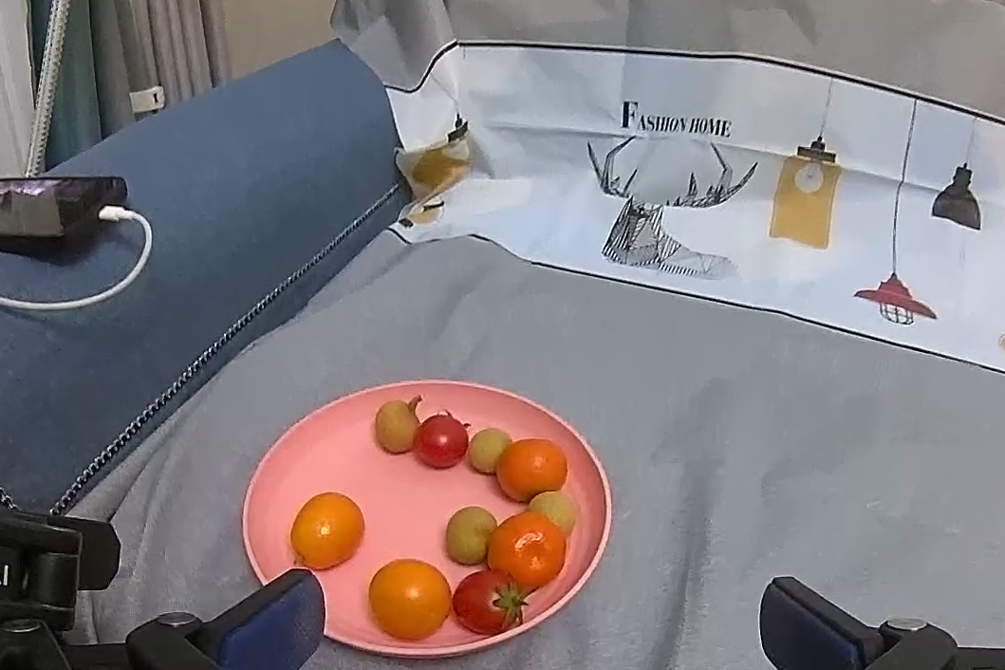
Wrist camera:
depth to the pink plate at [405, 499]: 39.5 cm
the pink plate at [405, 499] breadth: 19.5 cm
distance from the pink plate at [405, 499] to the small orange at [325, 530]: 6.2 cm
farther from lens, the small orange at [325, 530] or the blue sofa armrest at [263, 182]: the blue sofa armrest
